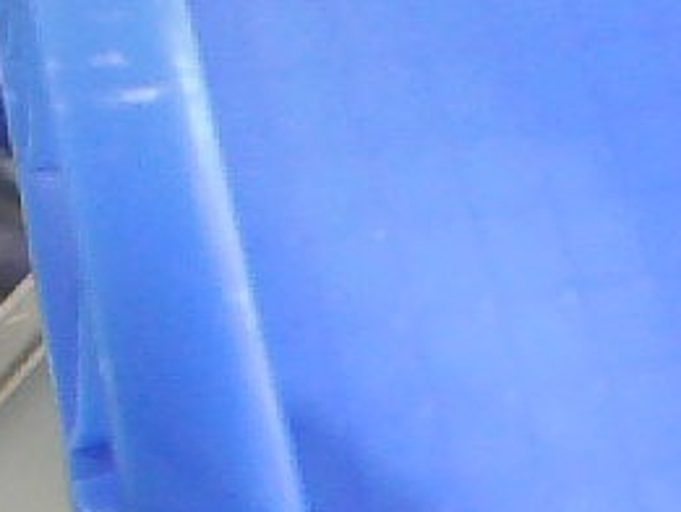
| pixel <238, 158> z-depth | 12.8 in |
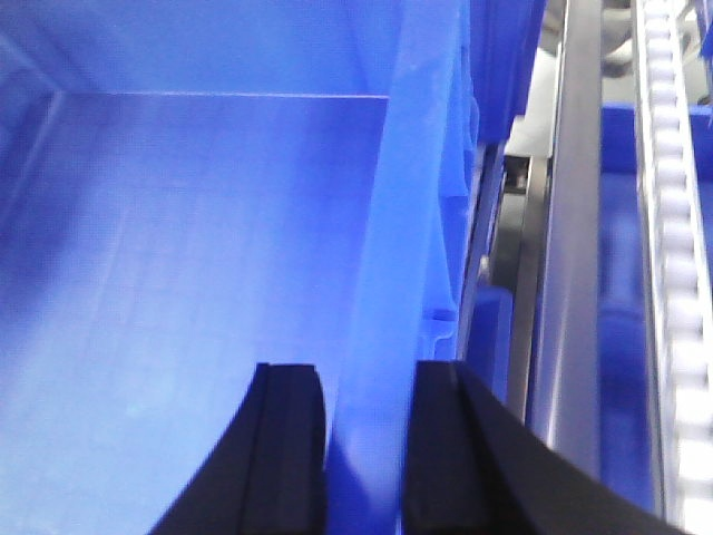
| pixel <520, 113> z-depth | 19.7 in |
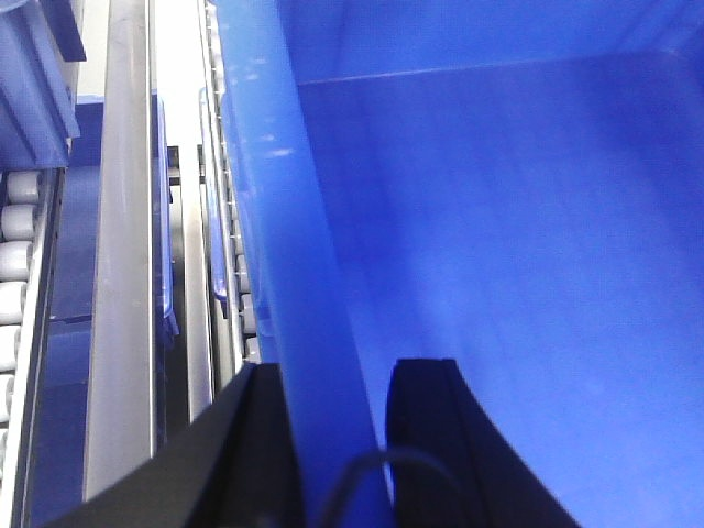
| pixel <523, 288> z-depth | 11.5 in |
